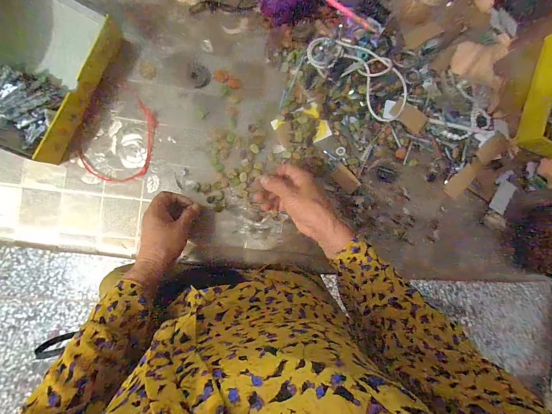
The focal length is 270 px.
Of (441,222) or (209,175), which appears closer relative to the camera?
(209,175)

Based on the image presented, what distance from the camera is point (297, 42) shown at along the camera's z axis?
0.434 metres

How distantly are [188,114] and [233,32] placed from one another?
15.2 centimetres

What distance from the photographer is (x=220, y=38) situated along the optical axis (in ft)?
1.412

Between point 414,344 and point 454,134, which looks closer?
point 414,344

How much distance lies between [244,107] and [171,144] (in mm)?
132

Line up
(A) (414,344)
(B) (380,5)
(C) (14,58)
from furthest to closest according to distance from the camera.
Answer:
(B) (380,5)
(C) (14,58)
(A) (414,344)

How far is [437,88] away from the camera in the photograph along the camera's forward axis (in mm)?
444

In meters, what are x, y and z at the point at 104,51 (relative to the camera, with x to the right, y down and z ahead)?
(-0.247, -0.224, 0.384)

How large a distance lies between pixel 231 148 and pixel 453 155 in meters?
0.388

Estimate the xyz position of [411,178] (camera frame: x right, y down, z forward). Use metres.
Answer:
(0.239, -0.050, 0.470)

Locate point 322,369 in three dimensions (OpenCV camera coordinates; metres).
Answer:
(0.032, 0.112, 0.184)

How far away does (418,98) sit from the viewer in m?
0.438

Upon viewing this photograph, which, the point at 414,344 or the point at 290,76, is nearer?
the point at 414,344

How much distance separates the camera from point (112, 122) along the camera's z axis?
41.1 centimetres

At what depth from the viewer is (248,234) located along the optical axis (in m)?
0.442

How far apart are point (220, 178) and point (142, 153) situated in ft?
0.415

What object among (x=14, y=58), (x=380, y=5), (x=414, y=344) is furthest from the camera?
(x=380, y=5)

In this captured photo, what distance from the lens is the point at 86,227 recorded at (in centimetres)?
40.8

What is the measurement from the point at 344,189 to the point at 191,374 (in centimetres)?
34.3

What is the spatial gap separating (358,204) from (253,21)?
34.7cm

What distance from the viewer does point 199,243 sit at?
43.0 cm

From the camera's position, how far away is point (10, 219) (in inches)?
15.40
